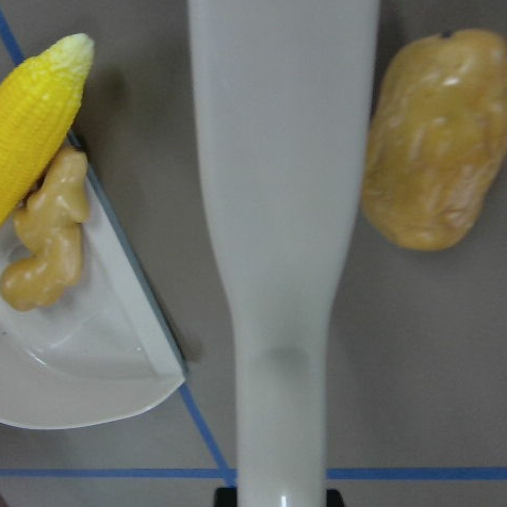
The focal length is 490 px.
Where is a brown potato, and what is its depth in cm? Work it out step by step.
Location: (438, 157)
Edge pixels: (417, 249), (461, 30)
Size in the image = √((461 − 417)² + (249 − 30)²) = 223 px
Real size ≈ 9.0 cm
Depth = focal length × real size ÷ size in the image = 490 × 9.0 ÷ 223 = 19.8 cm
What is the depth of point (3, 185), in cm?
30.7
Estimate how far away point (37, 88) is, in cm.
26.8
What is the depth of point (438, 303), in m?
0.270
